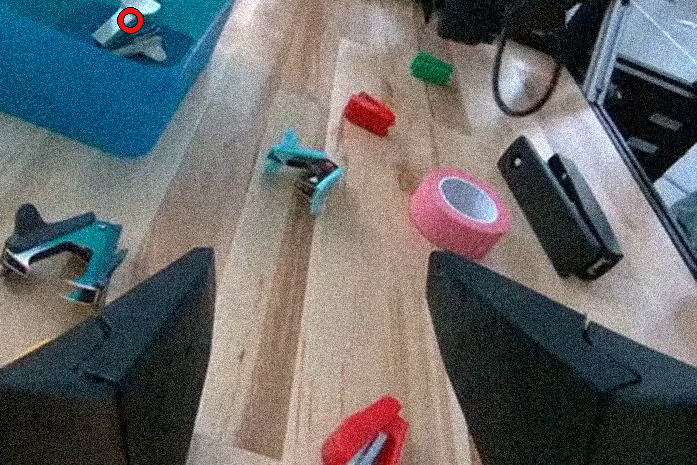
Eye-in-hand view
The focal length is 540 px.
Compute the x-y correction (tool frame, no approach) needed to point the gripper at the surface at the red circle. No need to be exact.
4 in left and 1 in up

